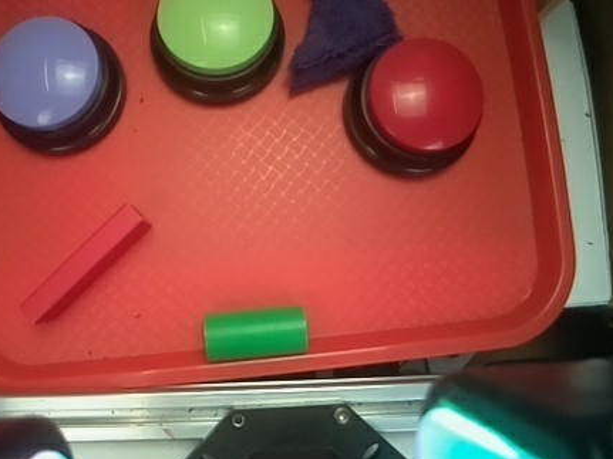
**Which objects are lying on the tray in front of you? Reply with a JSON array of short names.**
["lavender-blue button", "lime green button", "red button", "purple cloth", "red block", "green cylinder"]

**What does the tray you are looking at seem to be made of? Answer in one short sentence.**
It seems to be made of plastic.

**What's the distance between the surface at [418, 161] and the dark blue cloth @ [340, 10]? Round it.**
About 11 centimetres

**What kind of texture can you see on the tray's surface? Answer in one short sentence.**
It has a fine crosshatched, woven-looking texture.

